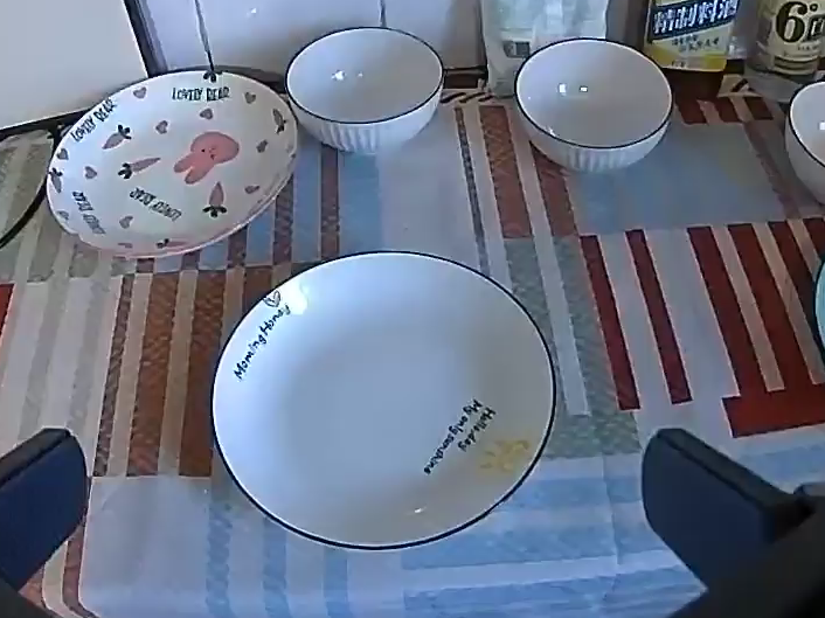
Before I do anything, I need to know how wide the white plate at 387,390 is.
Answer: Around 20.1 centimetres.
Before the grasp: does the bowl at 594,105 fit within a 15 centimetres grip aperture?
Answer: Yes.
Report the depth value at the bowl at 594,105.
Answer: Around 64.9 centimetres.
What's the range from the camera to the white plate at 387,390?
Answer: Around 53.2 centimetres.
